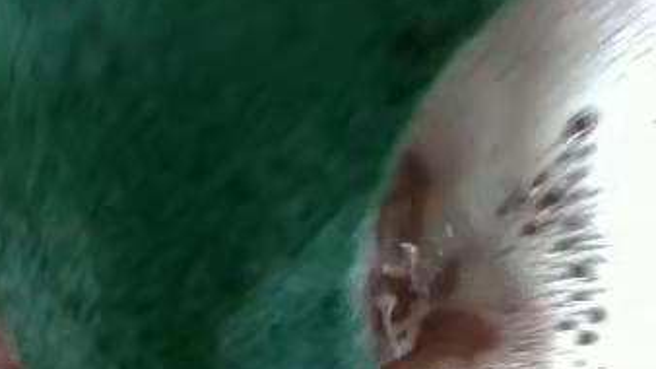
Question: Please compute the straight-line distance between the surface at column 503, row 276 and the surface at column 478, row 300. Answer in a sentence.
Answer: distance from the surface at column 503, row 276 to the surface at column 478, row 300 is roughly 0.5 centimetres

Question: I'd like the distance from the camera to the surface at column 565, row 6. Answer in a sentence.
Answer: The distance from the camera to the surface at column 565, row 6 is 9.4 centimetres.

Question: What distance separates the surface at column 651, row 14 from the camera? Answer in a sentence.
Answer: The camera sees the surface at column 651, row 14 at a depth of 9.6 centimetres.

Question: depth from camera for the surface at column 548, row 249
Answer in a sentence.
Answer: Seen from the camera, the surface at column 548, row 249 lies at a depth of 10.2 centimetres.

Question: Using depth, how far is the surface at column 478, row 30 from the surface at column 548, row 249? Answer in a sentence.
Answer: The surface at column 548, row 249 lies at a distance from the surface at column 478, row 30 of about 3.5 centimetres.

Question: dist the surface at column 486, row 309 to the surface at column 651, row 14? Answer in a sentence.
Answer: Measured point to point, the surface at column 486, row 309 and the surface at column 651, row 14 are 4.9 centimetres apart.

